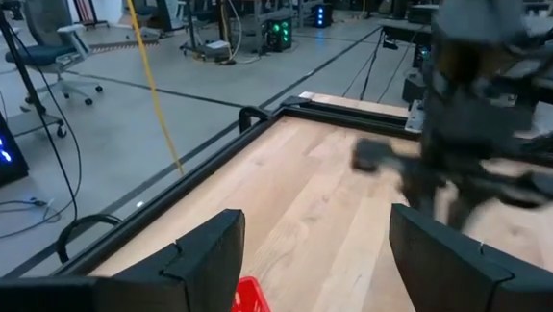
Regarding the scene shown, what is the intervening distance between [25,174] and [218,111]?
4.976ft

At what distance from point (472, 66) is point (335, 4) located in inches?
245.64

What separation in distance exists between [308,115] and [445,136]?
478 mm

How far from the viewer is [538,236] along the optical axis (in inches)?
15.71

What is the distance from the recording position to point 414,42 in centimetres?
107.1

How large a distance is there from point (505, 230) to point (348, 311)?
0.26 m

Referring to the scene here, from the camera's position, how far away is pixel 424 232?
0.08 m

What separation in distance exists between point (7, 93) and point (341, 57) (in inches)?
152.37

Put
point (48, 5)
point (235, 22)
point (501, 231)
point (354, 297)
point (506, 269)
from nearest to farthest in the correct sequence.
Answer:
point (506, 269), point (354, 297), point (501, 231), point (48, 5), point (235, 22)

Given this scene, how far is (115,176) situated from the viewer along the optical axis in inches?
81.88

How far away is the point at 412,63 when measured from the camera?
4.00m

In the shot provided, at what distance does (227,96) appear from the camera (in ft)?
10.73

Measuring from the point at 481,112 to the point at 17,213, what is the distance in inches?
88.84

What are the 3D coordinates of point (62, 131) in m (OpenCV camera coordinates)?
(-1.748, -0.200, 2.586)

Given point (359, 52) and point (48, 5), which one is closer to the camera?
point (48, 5)

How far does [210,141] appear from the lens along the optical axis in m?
2.46

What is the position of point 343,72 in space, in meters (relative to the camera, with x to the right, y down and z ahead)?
(0.844, -1.039, 3.878)

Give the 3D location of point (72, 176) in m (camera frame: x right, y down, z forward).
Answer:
(-1.343, 0.137, 2.084)

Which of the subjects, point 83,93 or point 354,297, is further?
point 83,93

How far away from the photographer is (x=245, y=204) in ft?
1.55

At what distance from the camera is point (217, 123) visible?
2.73 m

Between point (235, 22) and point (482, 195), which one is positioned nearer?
point (482, 195)

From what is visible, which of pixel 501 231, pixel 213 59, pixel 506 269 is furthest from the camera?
pixel 213 59
